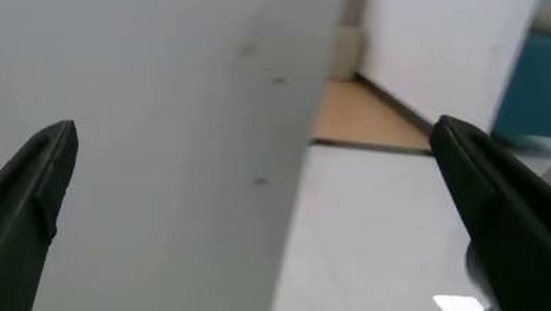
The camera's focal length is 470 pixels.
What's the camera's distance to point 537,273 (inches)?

About 4 in.

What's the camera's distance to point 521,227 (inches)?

About 4 in.

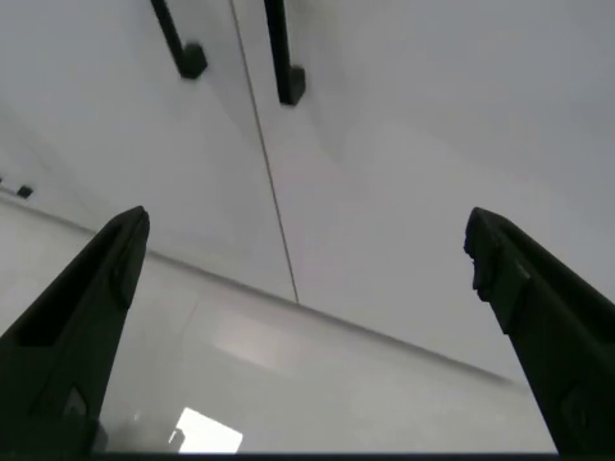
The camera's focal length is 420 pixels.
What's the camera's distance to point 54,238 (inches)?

About 36 in.

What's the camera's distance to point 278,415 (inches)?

About 27 in.

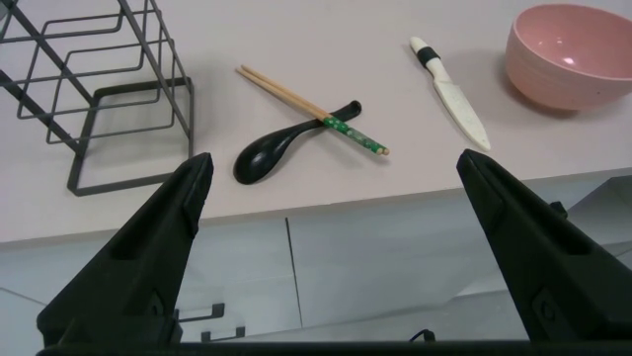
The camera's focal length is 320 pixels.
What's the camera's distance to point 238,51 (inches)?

About 18 in.

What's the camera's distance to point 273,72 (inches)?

About 16 in.

